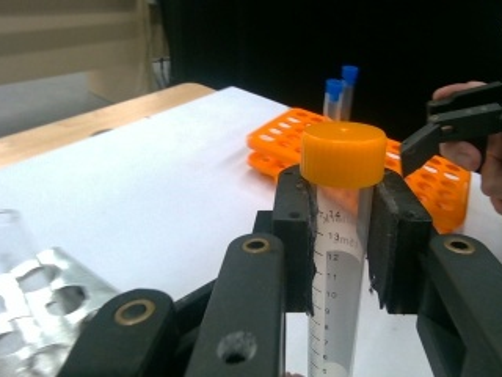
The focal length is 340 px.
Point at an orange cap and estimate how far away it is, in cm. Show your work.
Location: (342, 154)
Endpoints: (301, 150), (384, 159)
Span in the image = √((384 - 301)² + (159 - 150)²) = 83 px
Physical span ≈ 2.2 cm
Depth = focal length · physical span / span in the image = 340 · 2.2 / 83 = 9.0 cm
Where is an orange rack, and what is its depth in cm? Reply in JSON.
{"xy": [440, 184], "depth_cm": 36.0}
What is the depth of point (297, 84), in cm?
126.2
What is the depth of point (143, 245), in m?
0.294
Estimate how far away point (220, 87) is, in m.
1.483
